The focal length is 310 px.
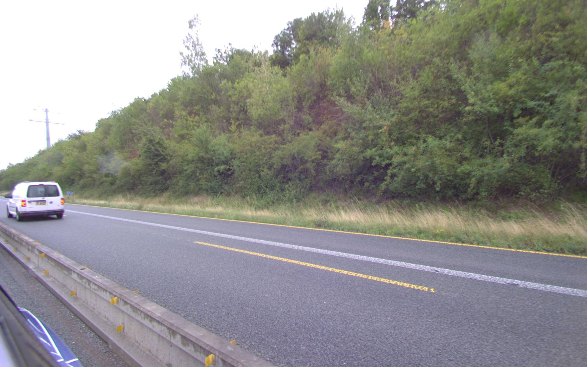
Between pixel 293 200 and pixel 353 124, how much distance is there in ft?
15.6

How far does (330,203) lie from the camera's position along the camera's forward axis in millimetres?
14081

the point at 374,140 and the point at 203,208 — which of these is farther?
the point at 203,208

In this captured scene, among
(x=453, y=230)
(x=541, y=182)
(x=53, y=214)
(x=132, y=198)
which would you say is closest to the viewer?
(x=453, y=230)

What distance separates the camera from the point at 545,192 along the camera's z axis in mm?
9554

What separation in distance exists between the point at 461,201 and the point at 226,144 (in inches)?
565

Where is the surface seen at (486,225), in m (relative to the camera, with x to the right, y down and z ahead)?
(5.23, 1.12, 8.09)

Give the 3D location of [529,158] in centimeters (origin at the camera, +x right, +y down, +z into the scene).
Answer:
(872, -84, 1105)

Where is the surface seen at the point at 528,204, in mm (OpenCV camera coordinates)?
(7627, 673, 9700)

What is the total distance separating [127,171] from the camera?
98.3ft

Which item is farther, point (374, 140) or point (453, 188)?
point (374, 140)

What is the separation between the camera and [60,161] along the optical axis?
2096 inches

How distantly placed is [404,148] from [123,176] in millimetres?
27982

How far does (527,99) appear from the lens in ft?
34.4

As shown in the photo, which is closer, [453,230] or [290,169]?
[453,230]

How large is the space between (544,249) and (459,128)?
8174mm

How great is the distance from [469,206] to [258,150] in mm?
11118

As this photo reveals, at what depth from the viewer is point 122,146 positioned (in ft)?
137

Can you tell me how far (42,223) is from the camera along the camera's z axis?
13.6 m

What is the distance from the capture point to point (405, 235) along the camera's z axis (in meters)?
8.59

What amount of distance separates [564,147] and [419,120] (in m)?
6.90

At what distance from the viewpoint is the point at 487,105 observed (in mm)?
10147

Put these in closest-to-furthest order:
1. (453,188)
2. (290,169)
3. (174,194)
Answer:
(453,188), (290,169), (174,194)
